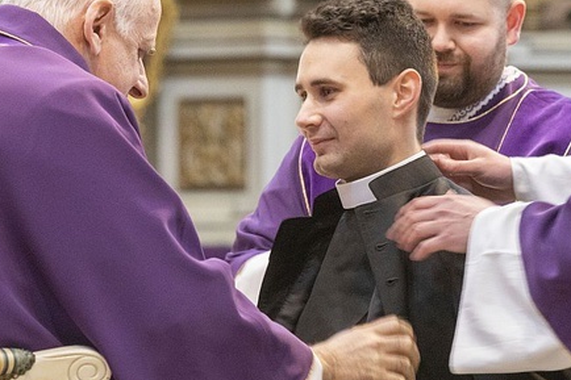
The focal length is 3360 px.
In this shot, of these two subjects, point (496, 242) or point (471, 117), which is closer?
point (496, 242)

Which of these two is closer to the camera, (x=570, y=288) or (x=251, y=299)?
(x=570, y=288)

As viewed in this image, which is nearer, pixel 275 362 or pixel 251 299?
pixel 275 362

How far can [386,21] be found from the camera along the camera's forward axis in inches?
262

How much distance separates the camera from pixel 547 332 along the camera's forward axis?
5691mm

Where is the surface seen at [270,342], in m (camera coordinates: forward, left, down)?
(5.81, 0.03, 0.26)

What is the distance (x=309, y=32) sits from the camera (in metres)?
6.77

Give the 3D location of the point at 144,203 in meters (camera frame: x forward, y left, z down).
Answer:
(5.71, 0.24, 0.02)

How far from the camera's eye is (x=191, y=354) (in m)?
5.67

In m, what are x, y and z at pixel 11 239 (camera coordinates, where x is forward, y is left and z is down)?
(5.63, 0.46, 0.08)

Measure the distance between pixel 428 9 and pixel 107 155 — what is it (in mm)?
1978

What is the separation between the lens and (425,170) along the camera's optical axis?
21.4ft

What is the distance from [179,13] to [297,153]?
8473 millimetres

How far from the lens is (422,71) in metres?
6.69

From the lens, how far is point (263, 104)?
51.2 ft

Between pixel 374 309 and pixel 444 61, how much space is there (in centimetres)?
132

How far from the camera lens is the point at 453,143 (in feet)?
22.5

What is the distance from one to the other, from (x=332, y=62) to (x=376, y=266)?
1.52 ft

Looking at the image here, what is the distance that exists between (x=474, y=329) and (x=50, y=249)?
2.52ft

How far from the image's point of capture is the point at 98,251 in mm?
5603

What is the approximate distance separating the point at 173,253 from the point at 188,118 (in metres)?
10.3
